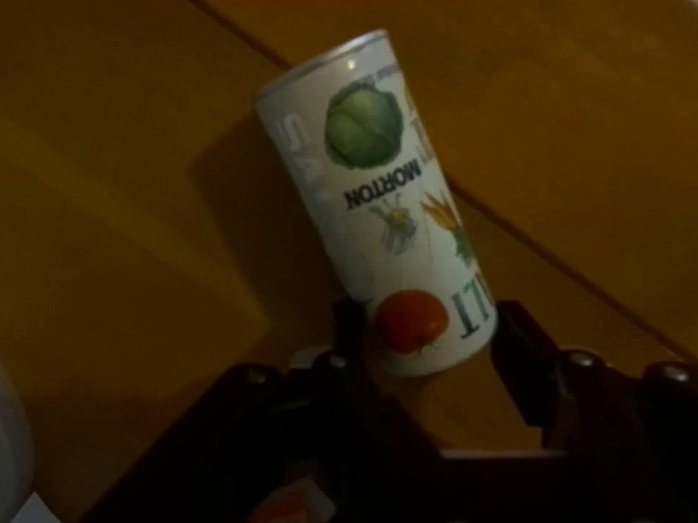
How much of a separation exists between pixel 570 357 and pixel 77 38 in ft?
0.59

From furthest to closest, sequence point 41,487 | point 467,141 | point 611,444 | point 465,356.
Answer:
point 41,487, point 467,141, point 465,356, point 611,444

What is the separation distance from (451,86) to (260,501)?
0.13 meters

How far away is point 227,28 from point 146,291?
0.10 m

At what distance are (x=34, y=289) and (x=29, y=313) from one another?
1.1cm

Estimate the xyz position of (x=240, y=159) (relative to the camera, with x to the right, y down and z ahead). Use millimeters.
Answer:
(-38, -35, 184)

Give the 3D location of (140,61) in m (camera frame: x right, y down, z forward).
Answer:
(-0.070, -0.067, 0.177)

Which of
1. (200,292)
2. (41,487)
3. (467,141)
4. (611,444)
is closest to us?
(611,444)

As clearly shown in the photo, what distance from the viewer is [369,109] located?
0.13 meters

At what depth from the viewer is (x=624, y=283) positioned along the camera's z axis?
18.5 centimetres

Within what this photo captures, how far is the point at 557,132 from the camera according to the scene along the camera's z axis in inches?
6.75

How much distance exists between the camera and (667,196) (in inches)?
6.89

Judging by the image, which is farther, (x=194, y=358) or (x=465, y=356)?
(x=194, y=358)

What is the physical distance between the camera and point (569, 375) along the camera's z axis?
120 mm

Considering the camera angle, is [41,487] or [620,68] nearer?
[620,68]

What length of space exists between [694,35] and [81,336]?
0.24 metres

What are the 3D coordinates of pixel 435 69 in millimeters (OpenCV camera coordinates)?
(27, -60, 169)

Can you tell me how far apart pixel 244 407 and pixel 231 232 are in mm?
99

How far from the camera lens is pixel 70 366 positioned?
21.8 centimetres

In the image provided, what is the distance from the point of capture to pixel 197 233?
0.638 ft

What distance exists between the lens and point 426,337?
0.15 metres

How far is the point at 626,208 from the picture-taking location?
177 mm

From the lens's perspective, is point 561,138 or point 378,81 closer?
point 378,81
